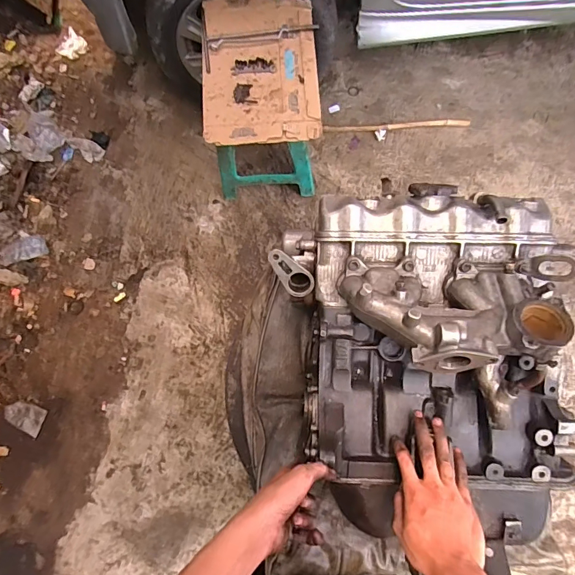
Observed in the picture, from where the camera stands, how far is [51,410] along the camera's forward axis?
1.243 metres

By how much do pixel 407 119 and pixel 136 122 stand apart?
98.9 cm

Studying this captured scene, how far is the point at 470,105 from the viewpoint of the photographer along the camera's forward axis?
1.490 metres

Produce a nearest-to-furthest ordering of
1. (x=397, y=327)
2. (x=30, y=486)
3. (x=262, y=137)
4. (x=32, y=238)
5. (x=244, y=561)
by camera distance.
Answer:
(x=244, y=561), (x=397, y=327), (x=262, y=137), (x=30, y=486), (x=32, y=238)

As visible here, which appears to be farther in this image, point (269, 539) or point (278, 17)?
point (278, 17)

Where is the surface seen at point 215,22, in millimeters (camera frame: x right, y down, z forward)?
(-187, -682, 1047)

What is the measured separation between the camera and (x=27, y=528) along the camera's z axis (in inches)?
45.51

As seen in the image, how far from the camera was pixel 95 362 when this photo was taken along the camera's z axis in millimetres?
1293

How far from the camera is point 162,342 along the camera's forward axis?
4.307 ft

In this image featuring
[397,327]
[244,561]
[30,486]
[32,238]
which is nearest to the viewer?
[244,561]

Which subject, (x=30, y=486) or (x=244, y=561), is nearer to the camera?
(x=244, y=561)

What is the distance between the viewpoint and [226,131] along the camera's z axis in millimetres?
994

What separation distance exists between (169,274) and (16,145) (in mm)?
708

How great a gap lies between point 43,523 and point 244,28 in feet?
4.832

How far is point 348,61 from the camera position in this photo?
1.568 meters

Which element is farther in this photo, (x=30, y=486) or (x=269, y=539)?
(x=30, y=486)

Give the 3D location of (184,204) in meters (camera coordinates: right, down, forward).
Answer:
(-0.365, -0.293, 1.436)

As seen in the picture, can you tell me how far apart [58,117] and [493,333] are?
1.599m

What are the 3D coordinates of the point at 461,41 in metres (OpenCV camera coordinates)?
(0.673, -0.951, 1.568)

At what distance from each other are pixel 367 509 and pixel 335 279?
12.75 inches

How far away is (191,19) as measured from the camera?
1141 mm

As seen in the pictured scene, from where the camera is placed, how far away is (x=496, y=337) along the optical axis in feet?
1.540

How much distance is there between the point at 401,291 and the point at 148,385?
3.341ft
